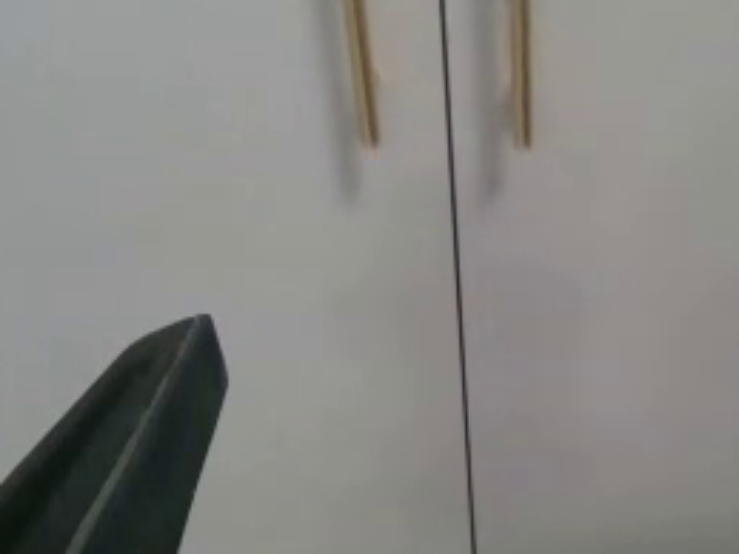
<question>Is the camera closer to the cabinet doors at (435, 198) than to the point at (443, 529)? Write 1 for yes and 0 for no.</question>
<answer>1</answer>
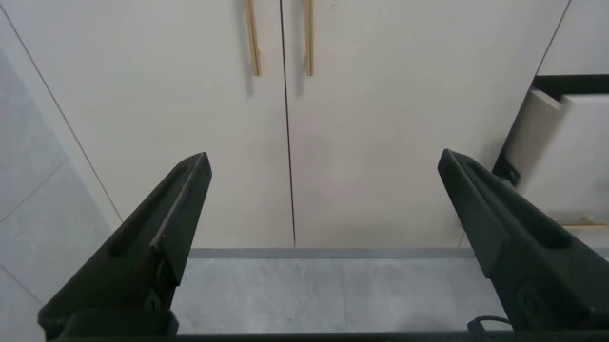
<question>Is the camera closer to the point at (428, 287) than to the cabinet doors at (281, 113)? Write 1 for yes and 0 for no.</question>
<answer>0</answer>
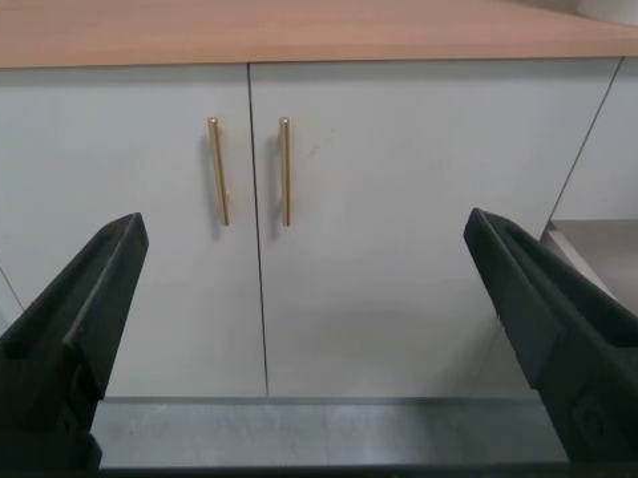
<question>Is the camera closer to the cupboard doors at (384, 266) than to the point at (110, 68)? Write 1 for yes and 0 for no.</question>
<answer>0</answer>
